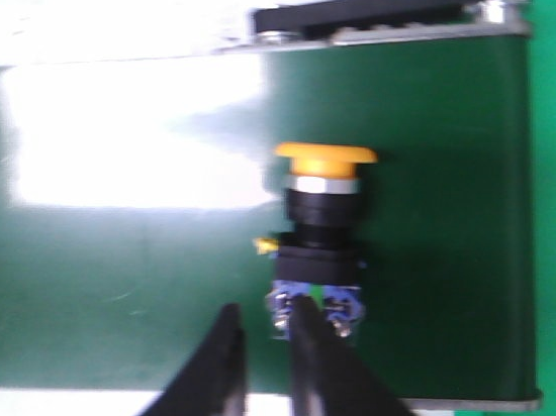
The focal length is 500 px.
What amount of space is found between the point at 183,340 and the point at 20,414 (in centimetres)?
15.3

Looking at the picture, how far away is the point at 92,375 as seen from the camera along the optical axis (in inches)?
8.97

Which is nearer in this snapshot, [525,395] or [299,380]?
[299,380]

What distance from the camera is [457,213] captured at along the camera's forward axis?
211mm

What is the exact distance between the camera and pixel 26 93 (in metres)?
0.219

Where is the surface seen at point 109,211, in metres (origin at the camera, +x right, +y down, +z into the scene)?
(-0.075, 0.002, 0.221)

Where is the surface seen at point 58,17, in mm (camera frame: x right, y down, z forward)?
(-120, -104, 270)

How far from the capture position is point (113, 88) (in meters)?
0.217

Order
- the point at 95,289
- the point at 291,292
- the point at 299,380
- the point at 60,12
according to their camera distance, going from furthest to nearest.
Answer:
the point at 60,12, the point at 95,289, the point at 291,292, the point at 299,380

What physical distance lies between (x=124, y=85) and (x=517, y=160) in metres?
0.168

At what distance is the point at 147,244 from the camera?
0.221 m

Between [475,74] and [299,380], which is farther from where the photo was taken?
[475,74]

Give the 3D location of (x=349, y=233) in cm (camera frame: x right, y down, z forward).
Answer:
(3.0, 1.1, 21.0)

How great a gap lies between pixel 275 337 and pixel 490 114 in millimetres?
130

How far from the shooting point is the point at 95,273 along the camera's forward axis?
22.3 centimetres

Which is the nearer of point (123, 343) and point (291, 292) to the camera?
point (291, 292)

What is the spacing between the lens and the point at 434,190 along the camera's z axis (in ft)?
0.692

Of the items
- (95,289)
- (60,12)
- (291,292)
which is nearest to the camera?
(291,292)

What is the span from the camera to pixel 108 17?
10.44 inches

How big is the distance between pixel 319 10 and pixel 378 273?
0.393ft

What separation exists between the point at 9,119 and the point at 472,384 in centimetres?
23.2

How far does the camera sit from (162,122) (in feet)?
0.710
